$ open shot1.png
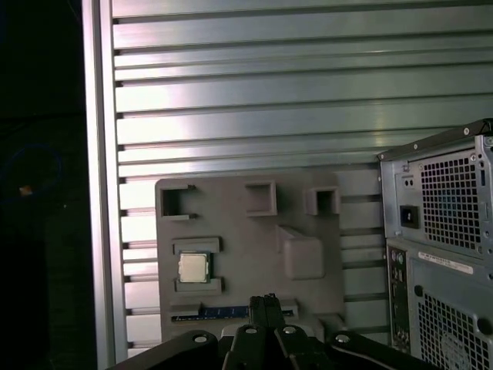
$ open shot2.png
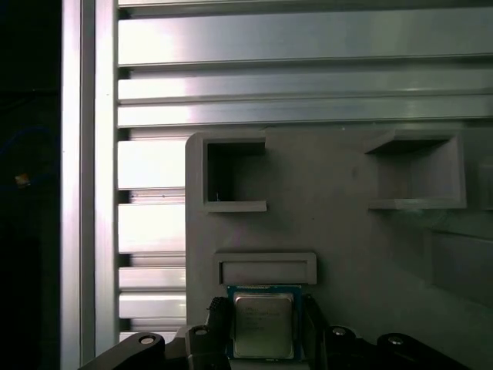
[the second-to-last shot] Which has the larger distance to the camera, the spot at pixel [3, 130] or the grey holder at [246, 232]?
the spot at pixel [3, 130]

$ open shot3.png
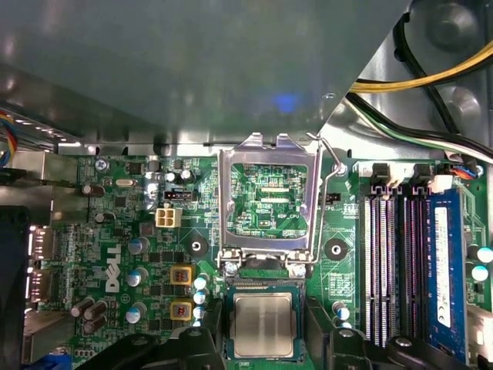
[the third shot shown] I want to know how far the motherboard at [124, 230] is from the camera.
roughly 17 centimetres

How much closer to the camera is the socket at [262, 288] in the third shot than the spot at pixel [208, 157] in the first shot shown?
22 centimetres

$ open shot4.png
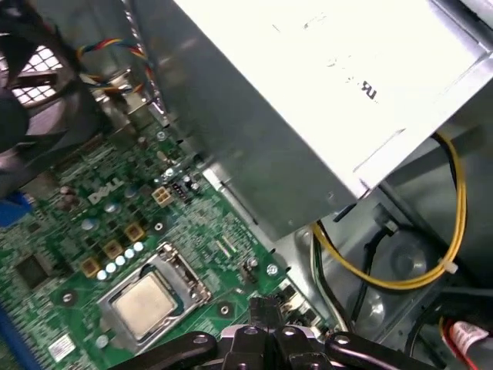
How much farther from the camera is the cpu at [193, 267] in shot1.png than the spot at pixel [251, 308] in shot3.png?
20 centimetres

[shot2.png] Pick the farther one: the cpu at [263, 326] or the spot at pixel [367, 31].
the spot at pixel [367, 31]

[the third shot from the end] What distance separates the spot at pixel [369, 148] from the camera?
roughly 18 centimetres

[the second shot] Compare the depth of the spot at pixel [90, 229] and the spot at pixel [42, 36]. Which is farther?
the spot at pixel [42, 36]

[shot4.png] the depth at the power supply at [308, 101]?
roughly 10 centimetres

